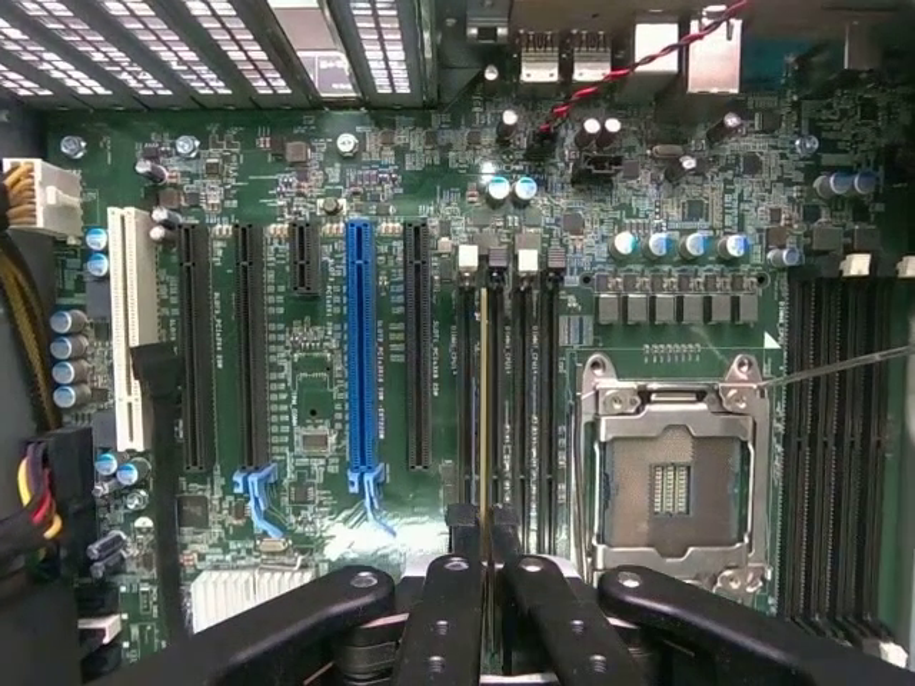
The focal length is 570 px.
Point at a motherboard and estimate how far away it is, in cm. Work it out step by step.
Pixel: (421, 310)
Opposite edges: (89, 388), (903, 334)
Apparent size = √((903 - 89)² + (388 - 334)²) = 816 px
True size ≈ 31.2 cm
Depth = focal length × true size / apparent size = 570 × 31.2 / 816 = 21.8 cm
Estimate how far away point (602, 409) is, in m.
0.21
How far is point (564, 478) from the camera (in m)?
0.21
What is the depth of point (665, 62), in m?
0.18
